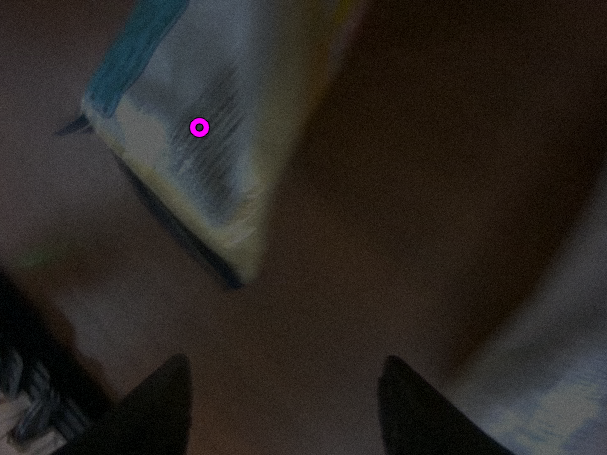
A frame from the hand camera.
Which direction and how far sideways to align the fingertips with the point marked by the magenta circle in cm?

left: 3.3 cm

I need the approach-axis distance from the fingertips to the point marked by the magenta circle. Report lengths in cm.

about 8.9 cm

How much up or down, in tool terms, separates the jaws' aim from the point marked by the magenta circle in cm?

up: 4.0 cm

